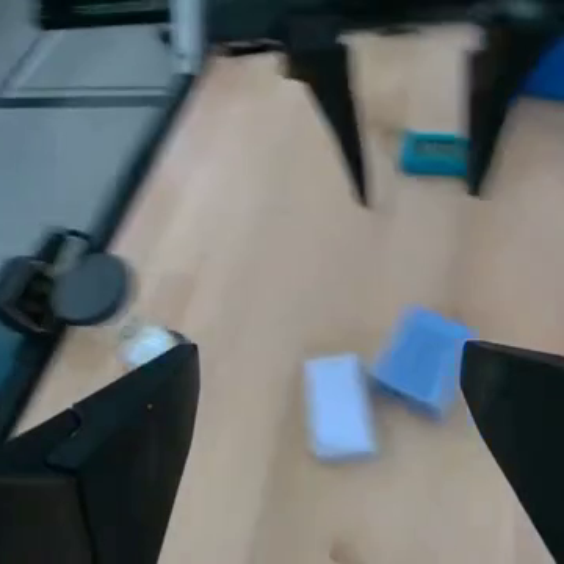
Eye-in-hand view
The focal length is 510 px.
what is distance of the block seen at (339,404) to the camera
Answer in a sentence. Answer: The block seen at (339,404) lies at roughly 12 inches from the camera.
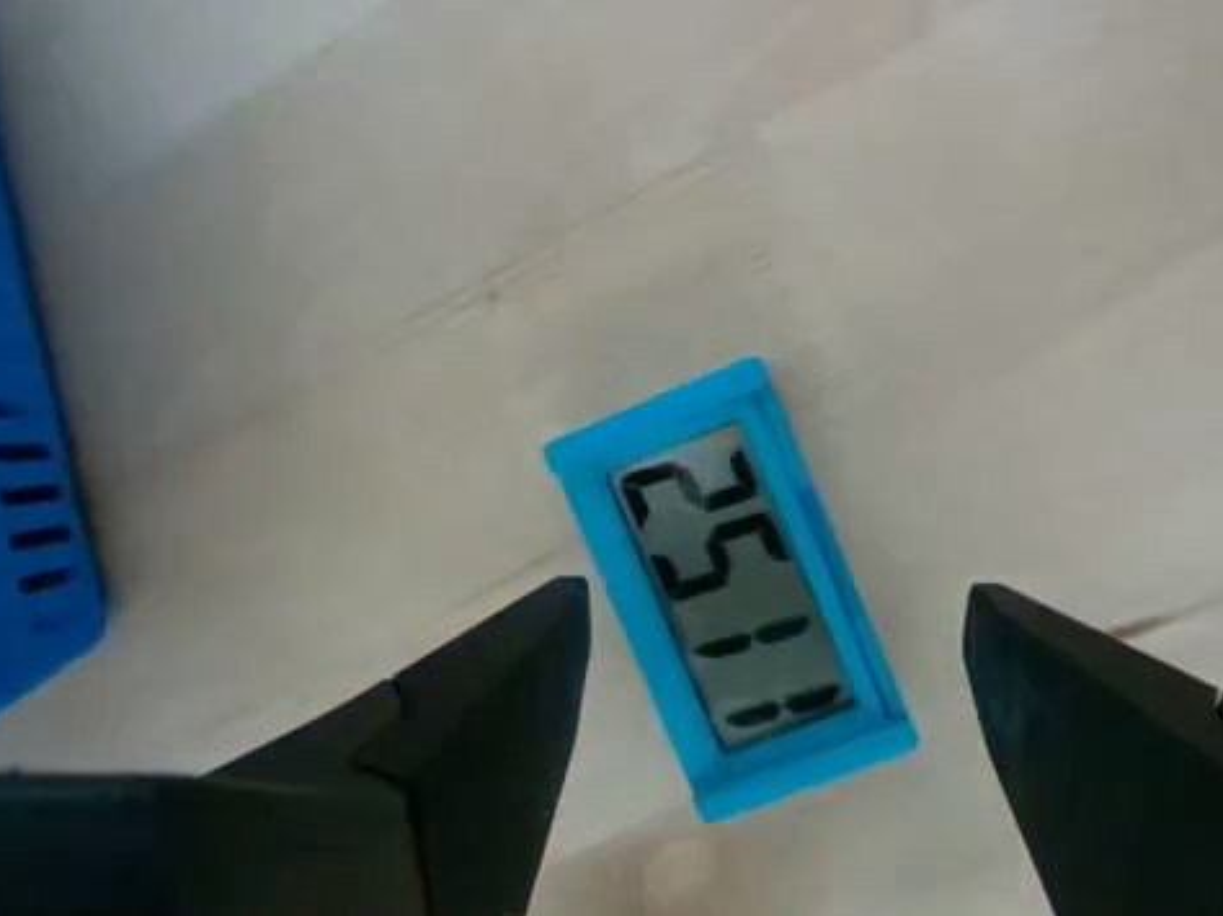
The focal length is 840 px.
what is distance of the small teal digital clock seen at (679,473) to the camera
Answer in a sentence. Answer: The small teal digital clock seen at (679,473) lies at roughly 5 inches from the camera.
